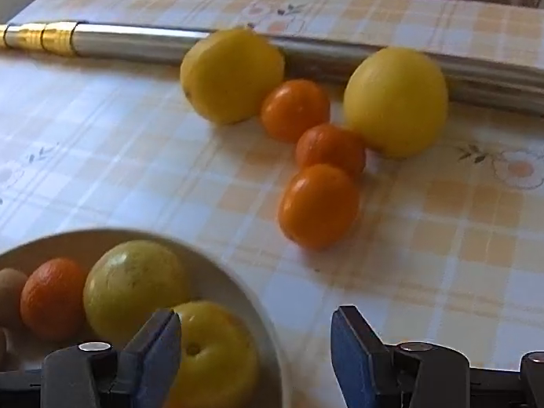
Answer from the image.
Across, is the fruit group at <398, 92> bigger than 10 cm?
No.
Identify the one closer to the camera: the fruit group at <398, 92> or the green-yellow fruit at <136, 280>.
The green-yellow fruit.
